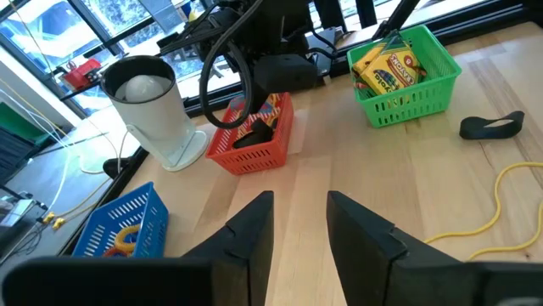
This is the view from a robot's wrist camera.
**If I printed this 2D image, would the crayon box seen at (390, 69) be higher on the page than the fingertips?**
Yes.

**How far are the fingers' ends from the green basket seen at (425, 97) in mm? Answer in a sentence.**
I'd put it at 285 mm.

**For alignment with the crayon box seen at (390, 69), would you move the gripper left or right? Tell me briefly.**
Going by the photo, right.

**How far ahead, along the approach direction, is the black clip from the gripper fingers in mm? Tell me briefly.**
The black clip: 174 mm.

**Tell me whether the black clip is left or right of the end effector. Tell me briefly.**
From what I can see, right.

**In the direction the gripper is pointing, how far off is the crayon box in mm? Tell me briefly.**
Around 290 mm to go.

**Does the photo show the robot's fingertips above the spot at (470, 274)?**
Yes.

